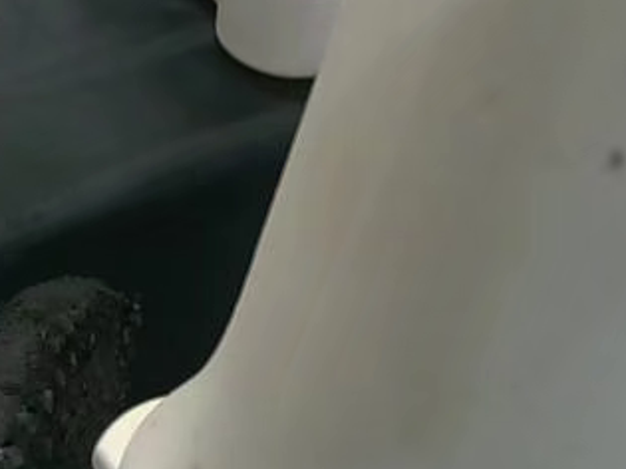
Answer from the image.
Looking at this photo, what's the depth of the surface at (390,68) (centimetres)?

It's 6.2cm away.

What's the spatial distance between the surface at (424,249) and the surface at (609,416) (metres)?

approx 0.019m

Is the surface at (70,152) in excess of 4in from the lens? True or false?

true

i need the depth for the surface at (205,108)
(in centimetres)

Around 28.0cm.

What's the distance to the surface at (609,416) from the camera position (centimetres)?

About 6.4cm.

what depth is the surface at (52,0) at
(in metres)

About 0.314m from the camera.

